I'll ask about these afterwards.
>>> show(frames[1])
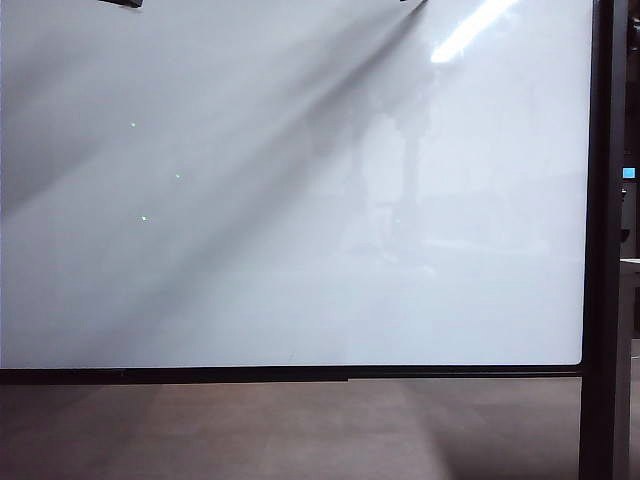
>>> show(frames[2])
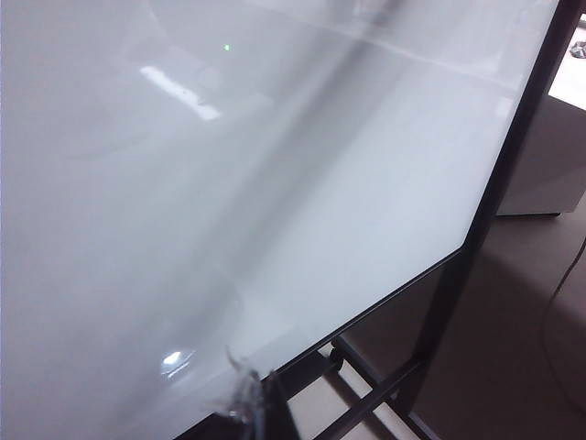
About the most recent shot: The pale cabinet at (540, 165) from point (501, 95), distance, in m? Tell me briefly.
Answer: The distance is about 1.263m.
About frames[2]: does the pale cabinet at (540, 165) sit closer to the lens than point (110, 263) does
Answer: No
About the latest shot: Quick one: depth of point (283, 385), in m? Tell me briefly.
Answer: Roughly 0.498m.
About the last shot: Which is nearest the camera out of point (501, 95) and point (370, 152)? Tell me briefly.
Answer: Pretty sure it's point (370, 152).
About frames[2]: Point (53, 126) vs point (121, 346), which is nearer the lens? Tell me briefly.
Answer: point (53, 126)
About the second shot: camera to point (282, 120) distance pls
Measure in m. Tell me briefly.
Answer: 0.311m.
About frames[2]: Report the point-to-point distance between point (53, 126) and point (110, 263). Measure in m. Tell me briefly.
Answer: The distance is about 0.101m.
